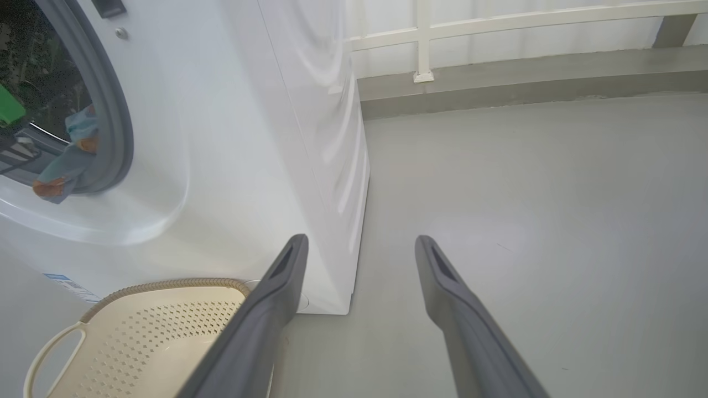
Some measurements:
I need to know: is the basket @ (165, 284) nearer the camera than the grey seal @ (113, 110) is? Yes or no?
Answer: no
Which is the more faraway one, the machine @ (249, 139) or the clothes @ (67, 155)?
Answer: the clothes
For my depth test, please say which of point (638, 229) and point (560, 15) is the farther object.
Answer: point (560, 15)
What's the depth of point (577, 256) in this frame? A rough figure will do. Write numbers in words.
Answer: forty-eight centimetres
